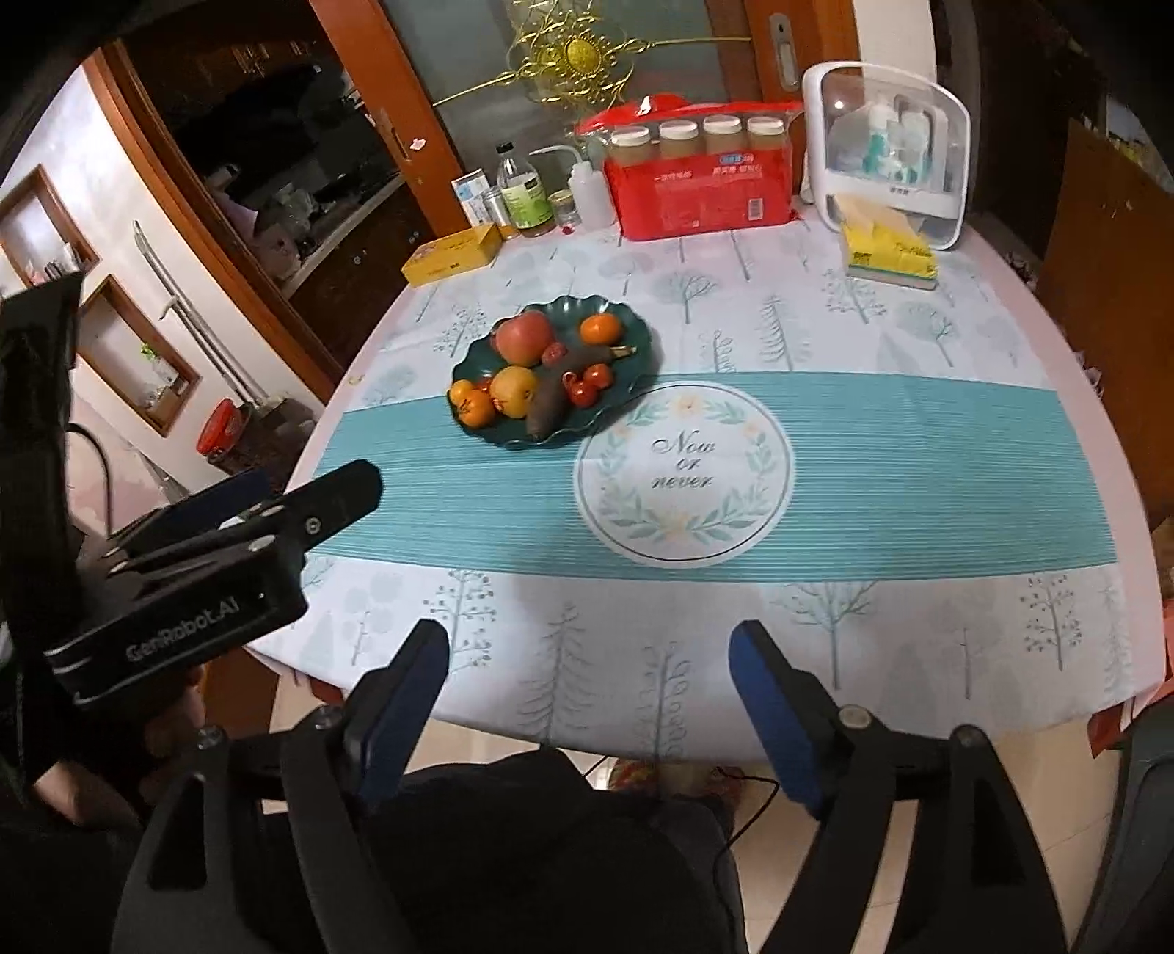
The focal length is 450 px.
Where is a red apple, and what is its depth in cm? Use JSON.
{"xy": [519, 339], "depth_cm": 47.9}
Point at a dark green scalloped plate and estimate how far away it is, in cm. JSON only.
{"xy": [564, 312], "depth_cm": 53.8}
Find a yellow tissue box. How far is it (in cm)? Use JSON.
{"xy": [470, 249], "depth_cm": 69.4}
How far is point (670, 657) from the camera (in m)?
0.320
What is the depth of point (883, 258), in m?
0.431
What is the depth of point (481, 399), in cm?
45.3
